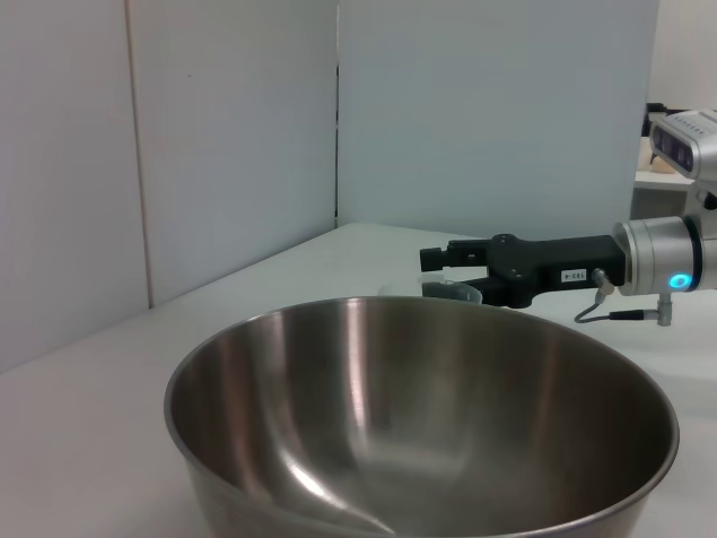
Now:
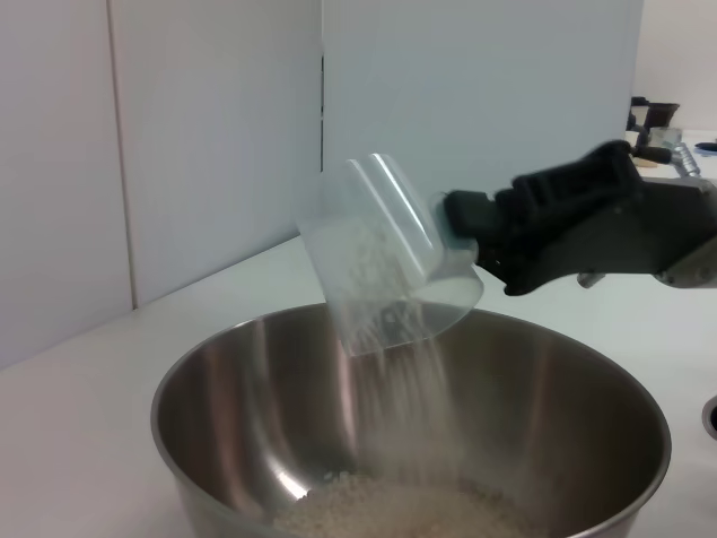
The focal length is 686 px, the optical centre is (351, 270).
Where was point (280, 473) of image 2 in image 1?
[292, 465]
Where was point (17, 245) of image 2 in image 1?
[37, 244]
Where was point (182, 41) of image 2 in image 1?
[199, 46]
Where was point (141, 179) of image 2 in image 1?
[158, 180]
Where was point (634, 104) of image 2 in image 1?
[650, 110]
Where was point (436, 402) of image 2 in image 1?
[446, 398]
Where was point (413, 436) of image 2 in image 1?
[423, 431]
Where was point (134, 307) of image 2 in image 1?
[151, 307]
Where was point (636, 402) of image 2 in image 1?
[643, 396]
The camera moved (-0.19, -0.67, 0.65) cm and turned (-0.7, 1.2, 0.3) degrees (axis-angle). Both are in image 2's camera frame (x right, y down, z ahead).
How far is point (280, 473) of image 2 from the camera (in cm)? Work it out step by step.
Match in image 1: (292, 465)
Lens distortion: small
Corrected for the turn = (292, 465) rotated by (0.7, -1.2, -0.3) degrees = (279, 457)
Shift in y = 457 - 473 = -16 px
Pixels from centre = 457 - 270 = 187 px
Depth = (focal length × move down - pixels from centre × move ahead) / shift = (686 × (-0.67) - 187 × 0.65) / (-16) = (-459.62 - 121.55) / (-16) = -581.17 / (-16) = 36.3 cm
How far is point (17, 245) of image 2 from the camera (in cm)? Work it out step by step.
Match in image 1: (37, 244)
Lens distortion: small
Corrected for the turn = (37, 244) rotated by (0.7, -1.2, -0.3) degrees = (19, 237)
Shift in y = 237 - 245 = -8 px, too small to triangulate
Depth by eye ≈ 50.7 cm
